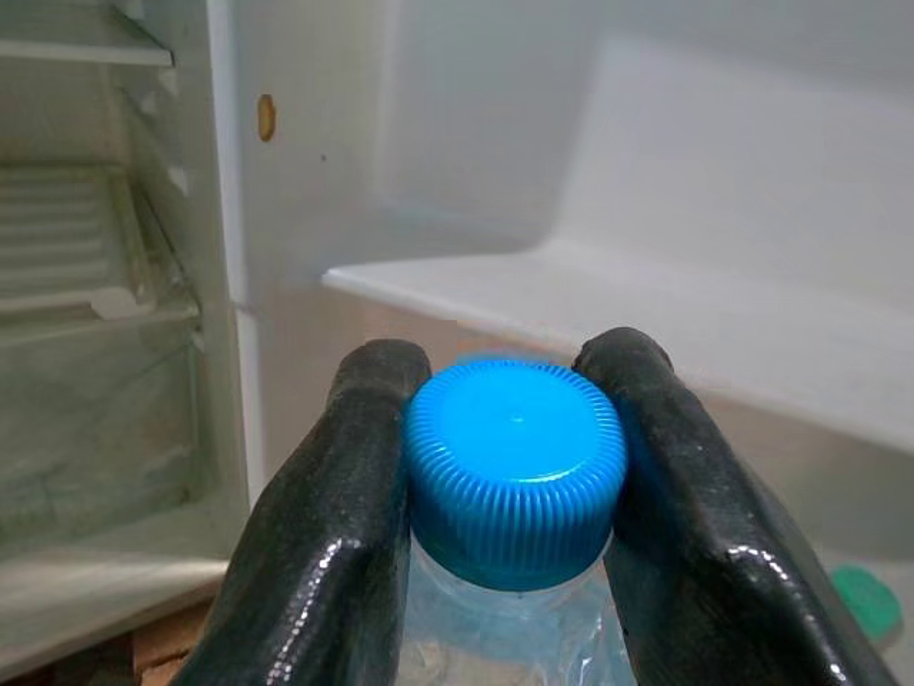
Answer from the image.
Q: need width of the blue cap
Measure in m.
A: about 0.026 m
